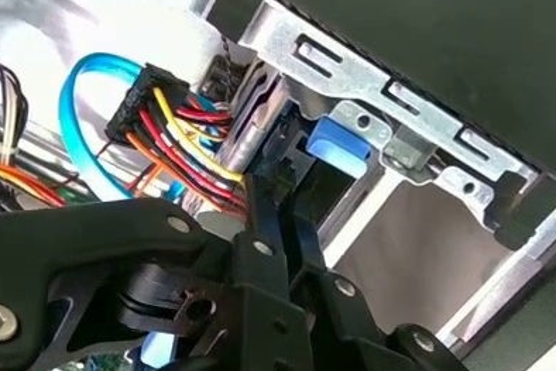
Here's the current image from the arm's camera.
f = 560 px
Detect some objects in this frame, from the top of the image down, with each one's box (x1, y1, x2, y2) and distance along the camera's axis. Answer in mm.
blue flat cable: [59, 54, 141, 202], 156 mm
black power connector: [104, 65, 191, 142], 160 mm
multicolored wire bundle: [126, 87, 246, 213], 164 mm
silver metal bracket: [329, 100, 495, 224], 152 mm
blue plastic latch: [306, 118, 371, 179], 144 mm

